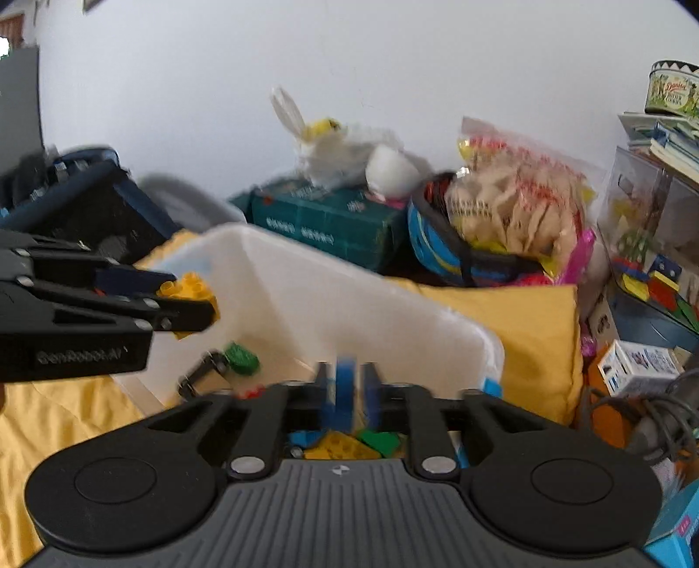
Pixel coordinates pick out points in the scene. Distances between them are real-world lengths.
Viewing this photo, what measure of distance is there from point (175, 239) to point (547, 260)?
56.9cm

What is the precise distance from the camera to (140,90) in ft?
2.351

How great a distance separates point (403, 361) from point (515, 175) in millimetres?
319

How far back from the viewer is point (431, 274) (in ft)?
1.582

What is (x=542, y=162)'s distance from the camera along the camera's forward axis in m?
0.403

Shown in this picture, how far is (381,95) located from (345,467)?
0.615 metres

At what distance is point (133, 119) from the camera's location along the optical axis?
2.625ft

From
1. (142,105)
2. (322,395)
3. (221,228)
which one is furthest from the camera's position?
(142,105)

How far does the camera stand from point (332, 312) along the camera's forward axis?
276mm

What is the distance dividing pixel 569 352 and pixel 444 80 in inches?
18.40

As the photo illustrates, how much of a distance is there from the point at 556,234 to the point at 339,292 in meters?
0.300

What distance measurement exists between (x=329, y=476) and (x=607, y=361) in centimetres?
31.0

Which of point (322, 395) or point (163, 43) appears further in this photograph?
point (163, 43)

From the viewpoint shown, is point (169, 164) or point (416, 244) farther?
point (169, 164)

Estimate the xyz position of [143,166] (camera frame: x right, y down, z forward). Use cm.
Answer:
(-70.0, -44.2, 89.5)

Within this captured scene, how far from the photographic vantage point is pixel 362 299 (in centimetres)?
25.1

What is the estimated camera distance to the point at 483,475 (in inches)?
2.07

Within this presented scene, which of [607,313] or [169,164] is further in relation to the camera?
[169,164]

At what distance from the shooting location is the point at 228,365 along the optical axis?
319mm

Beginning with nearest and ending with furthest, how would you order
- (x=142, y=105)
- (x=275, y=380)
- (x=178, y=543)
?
(x=178, y=543) < (x=275, y=380) < (x=142, y=105)

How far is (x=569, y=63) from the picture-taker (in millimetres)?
330

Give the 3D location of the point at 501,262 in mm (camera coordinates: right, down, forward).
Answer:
(209, -45, 406)

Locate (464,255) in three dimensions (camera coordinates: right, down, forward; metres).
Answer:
(0.157, -0.053, 0.416)
